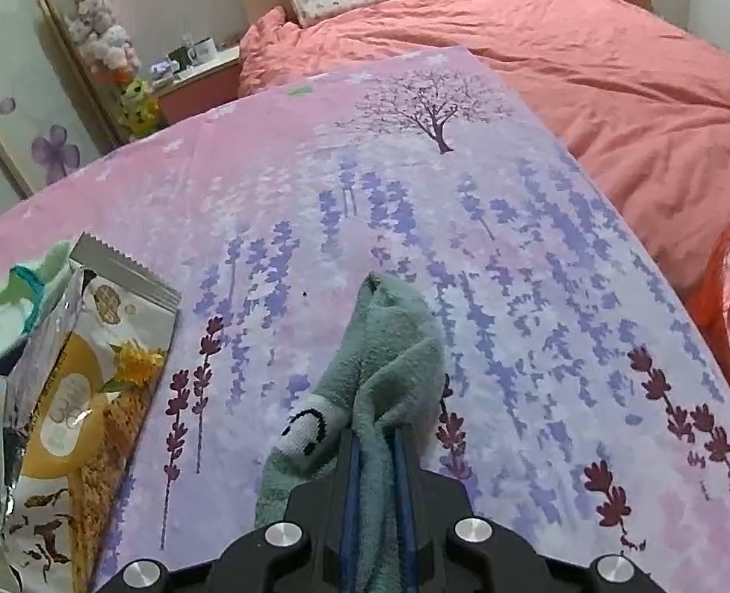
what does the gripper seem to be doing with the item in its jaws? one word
holding

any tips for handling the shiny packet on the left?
grip lightly, don't crush it

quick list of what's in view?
sock, snack packet, printed cloth, bed, plush toys

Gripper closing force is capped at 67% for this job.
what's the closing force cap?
67%

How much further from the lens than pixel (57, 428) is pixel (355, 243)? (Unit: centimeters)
7.6

